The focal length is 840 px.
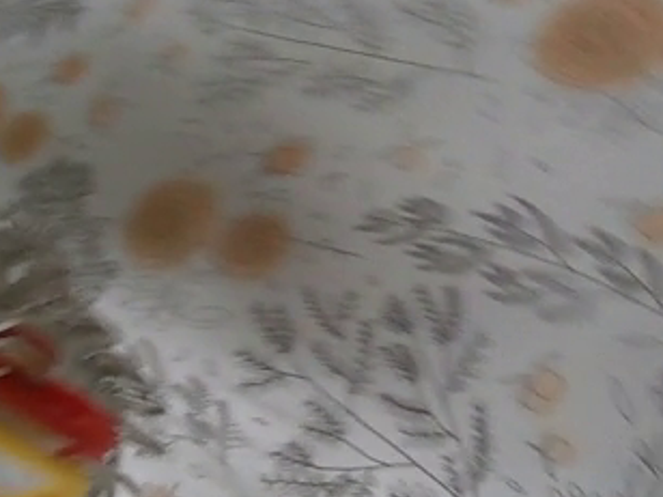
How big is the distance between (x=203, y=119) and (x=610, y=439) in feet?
0.678

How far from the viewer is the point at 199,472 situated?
10.84 inches

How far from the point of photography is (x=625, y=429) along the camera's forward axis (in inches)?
9.25

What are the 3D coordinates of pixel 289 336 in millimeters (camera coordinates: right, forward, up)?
(-15, 288, -31)

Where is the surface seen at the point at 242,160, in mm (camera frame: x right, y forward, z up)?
(-35, 334, 34)

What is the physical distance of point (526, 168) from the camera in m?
0.287

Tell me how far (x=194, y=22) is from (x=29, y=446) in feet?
0.889

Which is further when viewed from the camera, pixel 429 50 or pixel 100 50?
pixel 100 50

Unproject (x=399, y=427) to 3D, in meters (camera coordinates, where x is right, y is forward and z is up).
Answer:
(0.021, 0.259, -0.056)

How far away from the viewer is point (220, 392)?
0.288 meters

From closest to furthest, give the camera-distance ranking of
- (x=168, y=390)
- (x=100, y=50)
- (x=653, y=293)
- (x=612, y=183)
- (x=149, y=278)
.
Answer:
(x=653, y=293) < (x=612, y=183) < (x=168, y=390) < (x=149, y=278) < (x=100, y=50)

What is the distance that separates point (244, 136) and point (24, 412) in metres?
0.204

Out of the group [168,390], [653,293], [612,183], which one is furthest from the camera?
[168,390]

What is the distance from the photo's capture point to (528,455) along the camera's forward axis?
9.48 inches

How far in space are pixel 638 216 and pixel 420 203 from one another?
71mm

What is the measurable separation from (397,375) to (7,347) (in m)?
0.141

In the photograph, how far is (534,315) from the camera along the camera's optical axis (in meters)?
0.261

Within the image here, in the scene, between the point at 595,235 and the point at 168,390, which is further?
the point at 168,390

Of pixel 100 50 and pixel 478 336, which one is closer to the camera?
pixel 478 336

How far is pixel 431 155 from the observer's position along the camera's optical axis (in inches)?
11.93

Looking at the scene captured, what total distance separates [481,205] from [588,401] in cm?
7.7

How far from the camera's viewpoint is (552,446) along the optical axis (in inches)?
9.43

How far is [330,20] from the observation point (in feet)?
1.158
